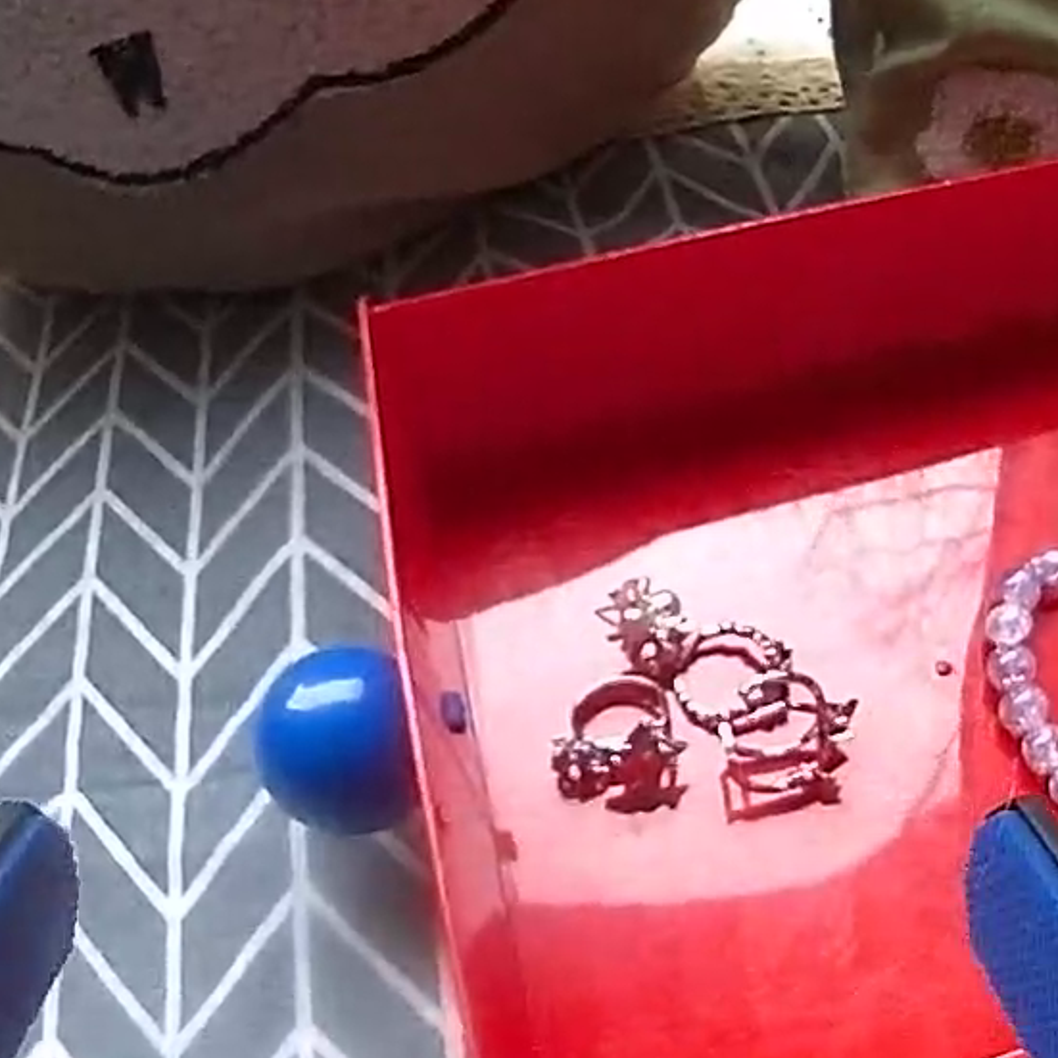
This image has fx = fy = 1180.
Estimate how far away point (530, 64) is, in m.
0.31
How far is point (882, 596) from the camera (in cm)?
24.5
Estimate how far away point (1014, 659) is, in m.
0.22
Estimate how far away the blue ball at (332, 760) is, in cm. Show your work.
Real size ≈ 3.3 cm
Opposite edges: (319, 650), (342, 833)
Apparent size = sqrt((342 - 319)^2 + (833 - 650)^2) = 184 px
Depth = focal length * real size / apparent size = 1180 * 3.3 / 184 = 21.2 cm
